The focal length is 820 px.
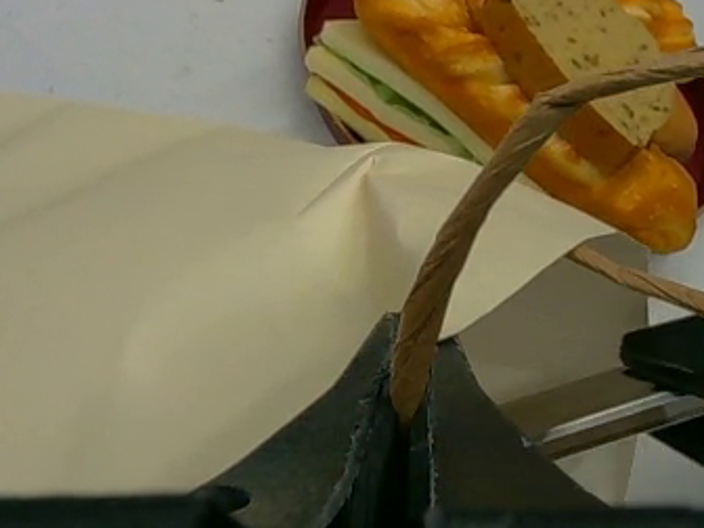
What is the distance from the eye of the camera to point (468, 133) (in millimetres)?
415

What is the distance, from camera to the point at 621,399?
0.795 ft

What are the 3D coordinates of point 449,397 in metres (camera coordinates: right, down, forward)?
(0.012, 0.017, 0.103)

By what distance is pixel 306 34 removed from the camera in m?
0.505

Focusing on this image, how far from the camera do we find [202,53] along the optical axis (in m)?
0.506

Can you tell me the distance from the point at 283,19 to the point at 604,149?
25.0cm

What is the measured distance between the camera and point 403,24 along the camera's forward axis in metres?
0.398

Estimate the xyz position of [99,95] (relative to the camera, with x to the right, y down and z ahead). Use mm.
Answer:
(-140, -95, 475)

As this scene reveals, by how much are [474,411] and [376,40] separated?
34.5 cm

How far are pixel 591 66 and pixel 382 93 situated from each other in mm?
114

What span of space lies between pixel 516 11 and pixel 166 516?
37.1 cm

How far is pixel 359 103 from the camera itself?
44.6 centimetres

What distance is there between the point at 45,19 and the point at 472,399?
0.468 m

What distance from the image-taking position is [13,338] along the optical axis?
295 millimetres

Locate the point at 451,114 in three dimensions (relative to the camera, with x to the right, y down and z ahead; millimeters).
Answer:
(51, -77, 413)

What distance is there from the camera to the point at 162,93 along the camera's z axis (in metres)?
0.483

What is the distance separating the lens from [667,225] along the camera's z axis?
41.0 centimetres

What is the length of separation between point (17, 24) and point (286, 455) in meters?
0.472
